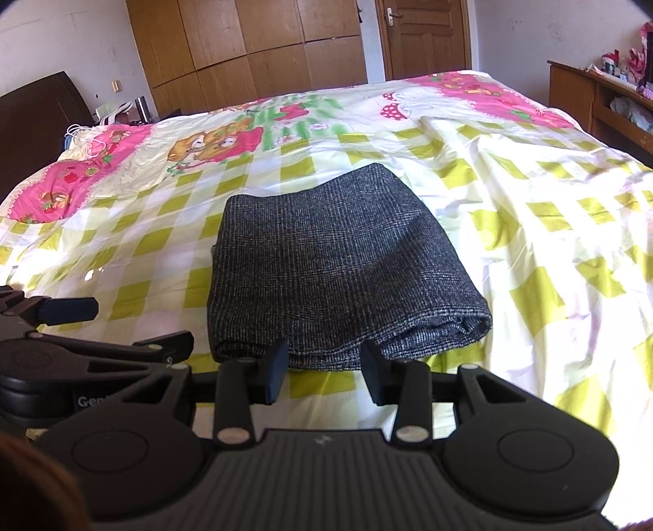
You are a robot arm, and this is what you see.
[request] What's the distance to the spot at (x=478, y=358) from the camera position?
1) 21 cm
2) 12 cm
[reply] 1) 21 cm
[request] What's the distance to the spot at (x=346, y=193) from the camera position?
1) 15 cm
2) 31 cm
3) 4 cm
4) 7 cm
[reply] 2) 31 cm
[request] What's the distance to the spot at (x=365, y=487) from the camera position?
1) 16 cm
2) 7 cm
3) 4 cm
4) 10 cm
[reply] 3) 4 cm
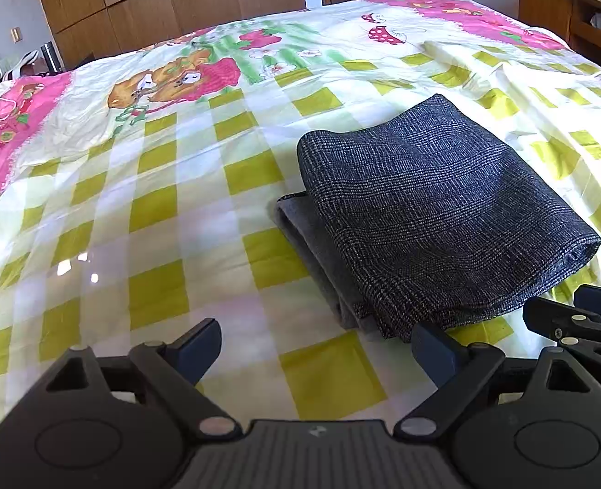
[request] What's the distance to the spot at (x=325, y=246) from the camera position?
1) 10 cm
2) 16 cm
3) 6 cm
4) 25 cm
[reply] 4) 25 cm
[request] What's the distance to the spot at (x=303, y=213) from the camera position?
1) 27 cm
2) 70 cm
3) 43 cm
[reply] 1) 27 cm
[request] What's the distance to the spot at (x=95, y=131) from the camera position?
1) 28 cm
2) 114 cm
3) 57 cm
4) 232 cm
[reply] 3) 57 cm
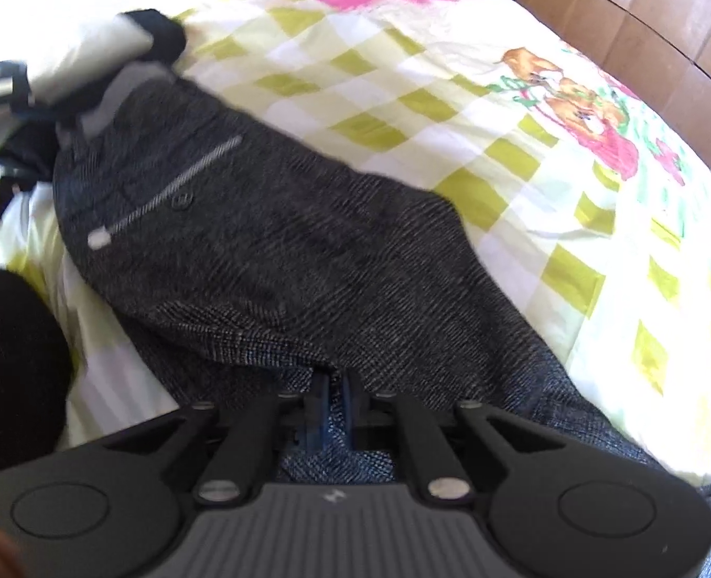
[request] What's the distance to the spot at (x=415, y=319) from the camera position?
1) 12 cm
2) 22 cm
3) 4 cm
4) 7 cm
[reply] 2) 22 cm
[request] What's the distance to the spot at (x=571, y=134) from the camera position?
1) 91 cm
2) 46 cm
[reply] 2) 46 cm
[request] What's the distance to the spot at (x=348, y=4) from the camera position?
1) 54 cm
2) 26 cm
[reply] 1) 54 cm
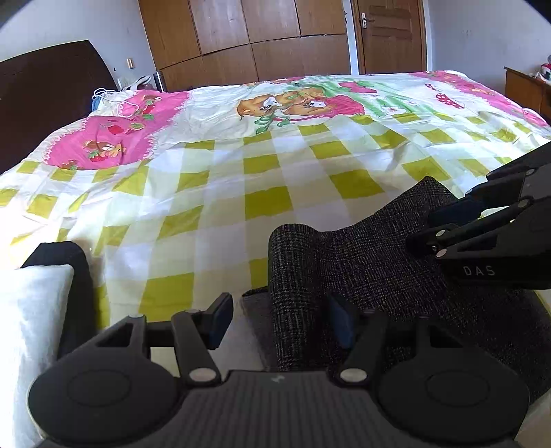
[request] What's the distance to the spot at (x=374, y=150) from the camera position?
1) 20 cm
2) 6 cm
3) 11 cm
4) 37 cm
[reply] 4) 37 cm
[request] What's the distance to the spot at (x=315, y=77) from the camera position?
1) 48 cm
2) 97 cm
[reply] 2) 97 cm
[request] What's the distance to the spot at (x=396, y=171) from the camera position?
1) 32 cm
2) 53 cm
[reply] 1) 32 cm
